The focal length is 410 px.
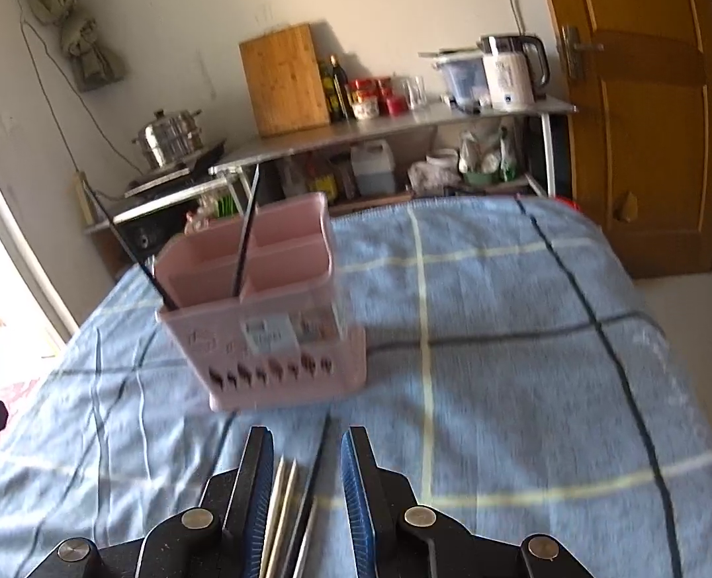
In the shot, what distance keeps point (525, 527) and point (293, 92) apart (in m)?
1.630

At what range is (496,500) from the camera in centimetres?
22.0

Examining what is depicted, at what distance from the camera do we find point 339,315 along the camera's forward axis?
30.2 cm

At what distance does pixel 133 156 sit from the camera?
5.503ft

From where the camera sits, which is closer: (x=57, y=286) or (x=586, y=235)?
(x=586, y=235)

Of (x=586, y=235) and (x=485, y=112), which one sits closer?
(x=586, y=235)

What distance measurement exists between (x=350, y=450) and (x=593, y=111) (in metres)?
1.467

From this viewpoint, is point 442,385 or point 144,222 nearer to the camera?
point 442,385

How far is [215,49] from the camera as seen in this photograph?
4.786ft

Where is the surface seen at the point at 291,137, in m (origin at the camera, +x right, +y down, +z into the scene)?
(-0.226, -0.572, 1.438)

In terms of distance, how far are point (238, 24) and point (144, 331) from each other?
149.3 cm

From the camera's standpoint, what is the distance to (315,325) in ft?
0.982

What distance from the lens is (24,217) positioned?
112.0 centimetres

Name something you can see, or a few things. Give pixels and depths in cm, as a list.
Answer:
- caddy (267, 325): 29.8 cm

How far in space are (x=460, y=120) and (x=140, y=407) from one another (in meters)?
1.129

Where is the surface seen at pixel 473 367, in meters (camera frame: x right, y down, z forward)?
(0.098, 0.062, 0.322)

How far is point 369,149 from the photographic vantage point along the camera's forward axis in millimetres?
1531

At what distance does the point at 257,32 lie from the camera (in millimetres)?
1419
